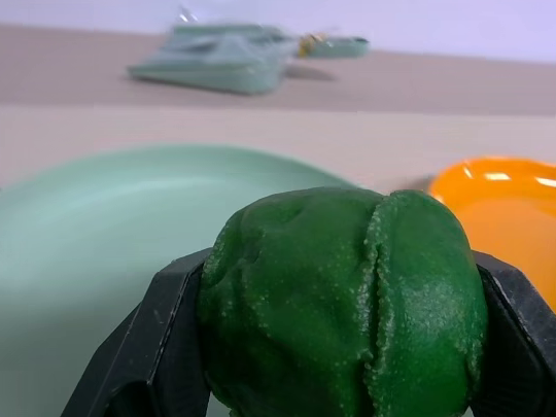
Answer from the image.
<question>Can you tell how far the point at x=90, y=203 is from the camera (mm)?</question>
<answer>Around 184 mm.</answer>
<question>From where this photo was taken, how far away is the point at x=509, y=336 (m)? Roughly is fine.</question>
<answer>It's about 0.06 m away.</answer>
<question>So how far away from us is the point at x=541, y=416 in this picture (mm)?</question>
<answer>It's 58 mm away.</answer>
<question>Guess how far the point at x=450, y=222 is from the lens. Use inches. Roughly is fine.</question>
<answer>3 in or so.</answer>
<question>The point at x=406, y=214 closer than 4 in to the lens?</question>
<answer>Yes.</answer>
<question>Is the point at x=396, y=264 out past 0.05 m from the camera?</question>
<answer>Yes.</answer>
